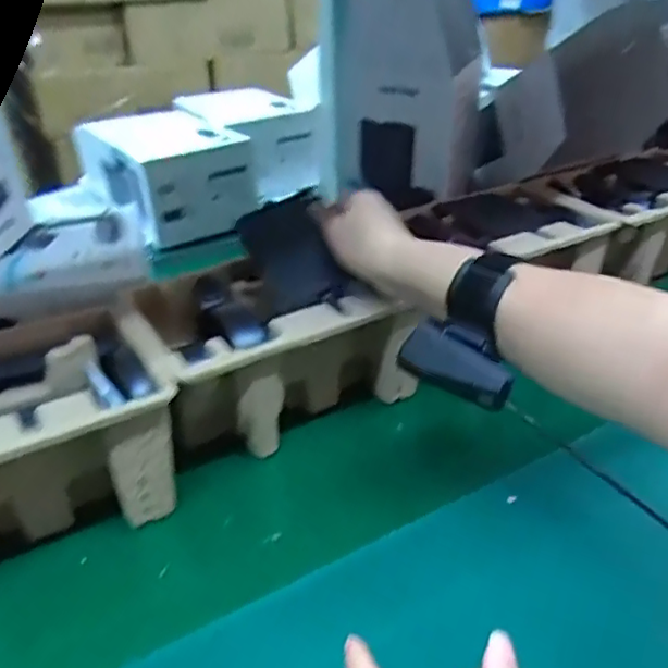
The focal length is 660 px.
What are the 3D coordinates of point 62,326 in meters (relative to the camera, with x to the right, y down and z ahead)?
(-0.204, -0.005, 0.498)

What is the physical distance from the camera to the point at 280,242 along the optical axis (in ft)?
1.763

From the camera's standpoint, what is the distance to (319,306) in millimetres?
497

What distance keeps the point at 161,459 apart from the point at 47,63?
5.365 feet

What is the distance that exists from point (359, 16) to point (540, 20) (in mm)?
1247

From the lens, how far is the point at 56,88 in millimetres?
1693

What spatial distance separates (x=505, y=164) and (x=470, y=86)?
99 mm

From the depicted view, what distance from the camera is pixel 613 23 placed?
2.260 ft

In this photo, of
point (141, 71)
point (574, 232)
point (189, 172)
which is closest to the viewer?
point (574, 232)

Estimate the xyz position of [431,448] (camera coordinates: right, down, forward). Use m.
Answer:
(0.077, 0.091, 0.525)

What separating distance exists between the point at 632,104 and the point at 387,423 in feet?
2.117

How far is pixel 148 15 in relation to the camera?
1.879 metres

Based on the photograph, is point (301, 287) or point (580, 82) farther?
point (580, 82)

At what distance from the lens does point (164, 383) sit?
0.423 meters

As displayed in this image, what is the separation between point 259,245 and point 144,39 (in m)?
1.659

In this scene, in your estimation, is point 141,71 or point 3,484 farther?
point 141,71

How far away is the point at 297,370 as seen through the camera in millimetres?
532

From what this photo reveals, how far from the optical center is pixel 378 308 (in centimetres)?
49.4

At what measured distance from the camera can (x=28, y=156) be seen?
2279mm

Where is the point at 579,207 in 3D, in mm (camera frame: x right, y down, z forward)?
(245, -127, 662)

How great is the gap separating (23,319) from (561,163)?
558mm

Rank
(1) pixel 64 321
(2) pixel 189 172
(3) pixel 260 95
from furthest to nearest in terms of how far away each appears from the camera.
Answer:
(3) pixel 260 95
(2) pixel 189 172
(1) pixel 64 321
